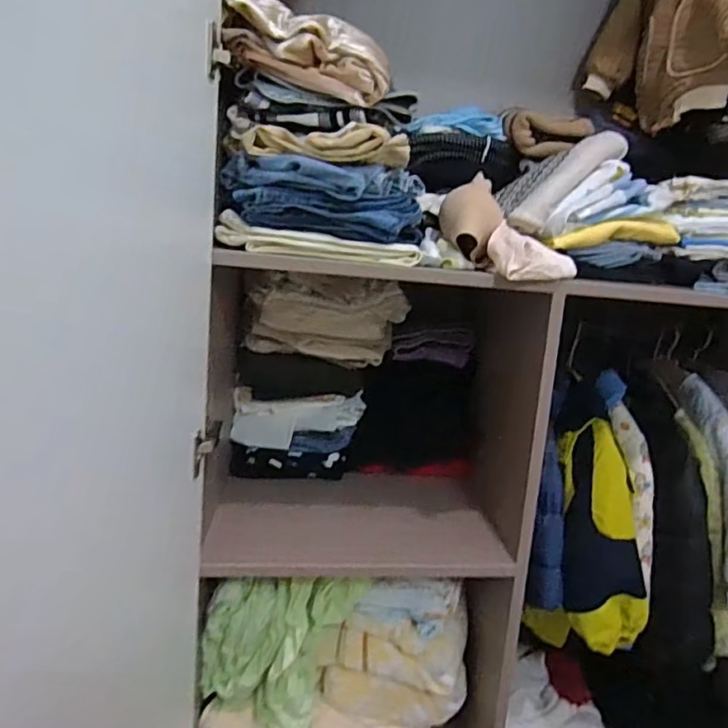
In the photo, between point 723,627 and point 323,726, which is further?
point 323,726

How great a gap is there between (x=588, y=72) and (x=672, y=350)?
1.945ft

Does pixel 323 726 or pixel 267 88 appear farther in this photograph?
pixel 323 726

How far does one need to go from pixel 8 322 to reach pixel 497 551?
73.5 cm

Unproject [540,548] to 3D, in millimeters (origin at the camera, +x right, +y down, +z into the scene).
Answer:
(280, 289, 922)

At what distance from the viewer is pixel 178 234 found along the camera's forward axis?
2.858 ft

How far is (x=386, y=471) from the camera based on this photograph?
3.786ft

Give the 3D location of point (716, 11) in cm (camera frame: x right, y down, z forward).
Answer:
(52.2, -52.3, 79.0)

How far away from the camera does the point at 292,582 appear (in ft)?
3.05

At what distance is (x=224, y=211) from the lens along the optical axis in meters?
0.76

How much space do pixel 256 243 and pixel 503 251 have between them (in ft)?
1.06

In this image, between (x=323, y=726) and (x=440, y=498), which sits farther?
(x=440, y=498)

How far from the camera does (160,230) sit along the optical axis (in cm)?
84.8

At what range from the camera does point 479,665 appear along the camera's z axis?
103.2cm

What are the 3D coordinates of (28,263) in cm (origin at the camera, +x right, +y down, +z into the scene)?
(-39.9, -12.3, 73.5)

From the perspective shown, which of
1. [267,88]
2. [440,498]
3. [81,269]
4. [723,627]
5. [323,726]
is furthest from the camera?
[440,498]

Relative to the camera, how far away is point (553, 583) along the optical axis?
923 millimetres

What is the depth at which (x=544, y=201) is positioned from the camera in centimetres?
84.2

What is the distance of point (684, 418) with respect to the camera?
3.240 feet

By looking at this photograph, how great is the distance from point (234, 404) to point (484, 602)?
54.6 cm

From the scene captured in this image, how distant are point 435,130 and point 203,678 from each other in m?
0.98

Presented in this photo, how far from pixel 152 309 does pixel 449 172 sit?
0.56 metres

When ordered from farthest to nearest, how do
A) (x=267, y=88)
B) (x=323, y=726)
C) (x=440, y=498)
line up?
(x=440, y=498) > (x=323, y=726) > (x=267, y=88)
